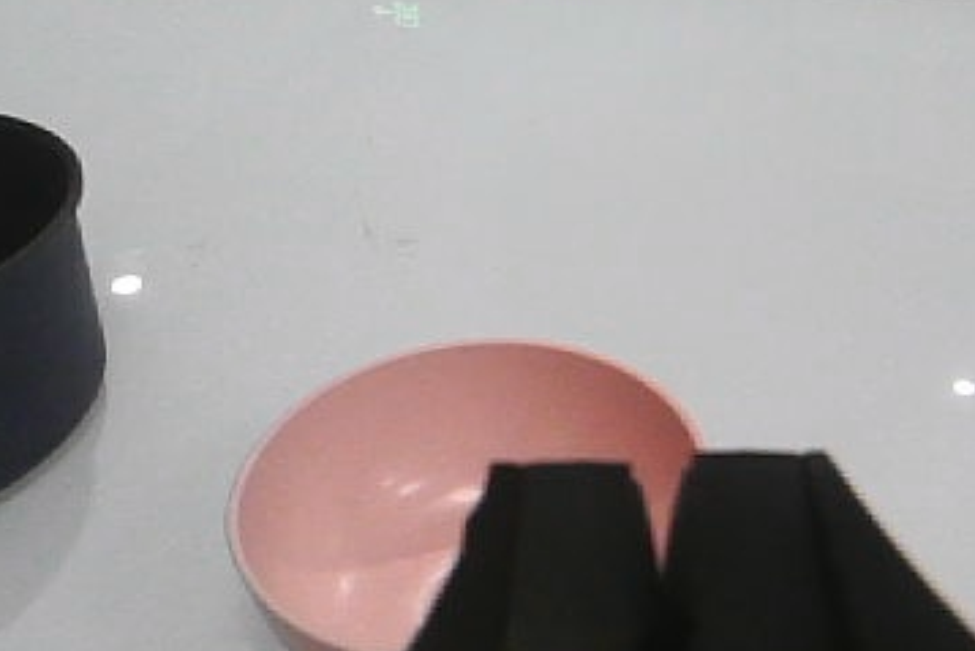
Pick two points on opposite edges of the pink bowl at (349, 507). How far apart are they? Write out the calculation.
Physical span ≈ 12.8 cm
Edges: (255, 592), (650, 384)
Span in pixels = sqrt((650 - 255)^2 + (592 - 384)^2) = 446 px
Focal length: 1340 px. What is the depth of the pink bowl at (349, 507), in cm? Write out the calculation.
Depth = focal length * physical span / span in pixels = 1340 * 12.8 / 446 = 38.5 cm
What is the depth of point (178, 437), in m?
0.485
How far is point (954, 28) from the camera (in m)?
0.826
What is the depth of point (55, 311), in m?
0.462
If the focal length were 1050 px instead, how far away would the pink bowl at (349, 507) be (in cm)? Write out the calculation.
Depth = focal length * physical span / span in pixels = 1050 * 12.8 / 446 = 30.1 cm
